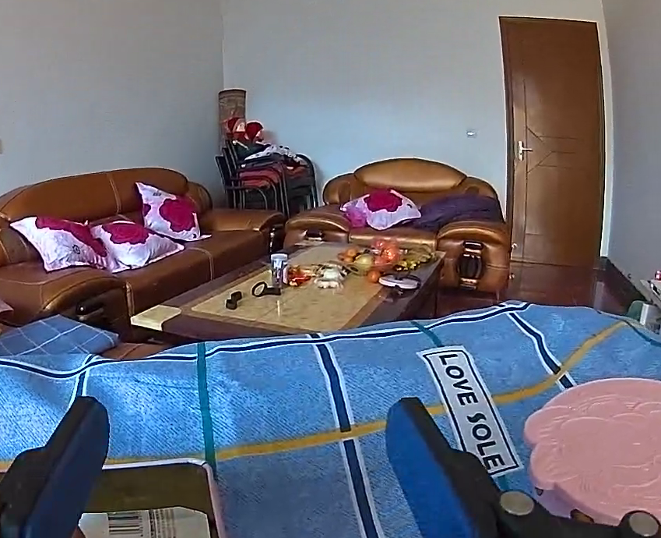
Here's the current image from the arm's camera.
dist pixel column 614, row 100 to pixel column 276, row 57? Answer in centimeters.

Straight-line distance, pixel column 614, row 100 to pixel column 276, row 57: 316.6 centimeters.

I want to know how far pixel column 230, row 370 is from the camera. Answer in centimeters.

In camera coordinates, pixel column 230, row 370 has a depth of 28.6 centimeters.

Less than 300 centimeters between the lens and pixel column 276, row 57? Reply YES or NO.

NO

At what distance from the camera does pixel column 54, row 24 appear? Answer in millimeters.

Seen from the camera, pixel column 54, row 24 lies at a depth of 2455 millimeters.

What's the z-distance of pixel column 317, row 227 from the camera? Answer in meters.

Pixel column 317, row 227 sits 3.402 meters from the camera.

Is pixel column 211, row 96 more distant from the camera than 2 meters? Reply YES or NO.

YES

